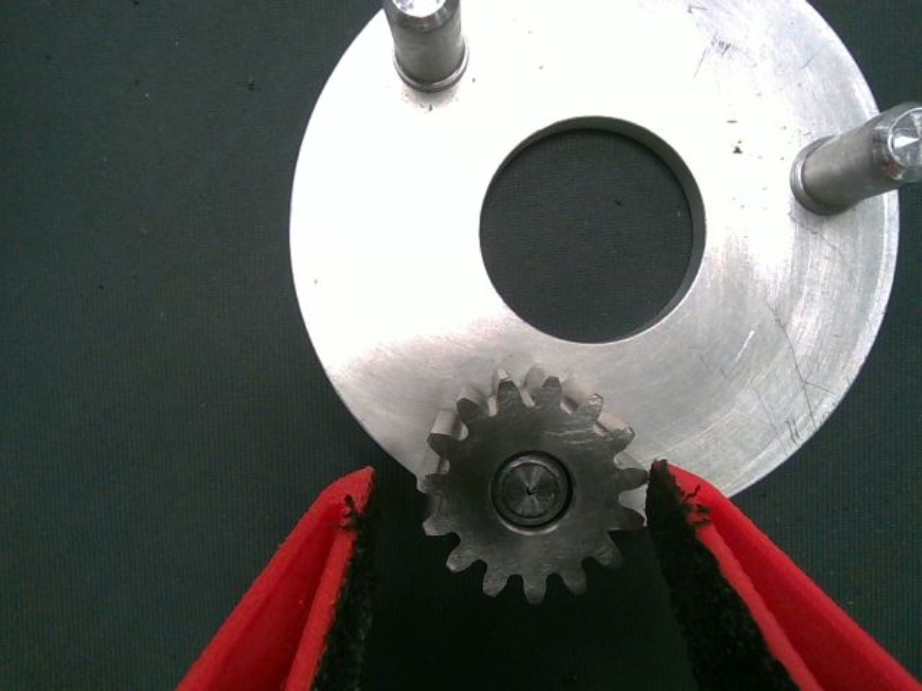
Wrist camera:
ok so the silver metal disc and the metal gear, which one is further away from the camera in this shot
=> silver metal disc
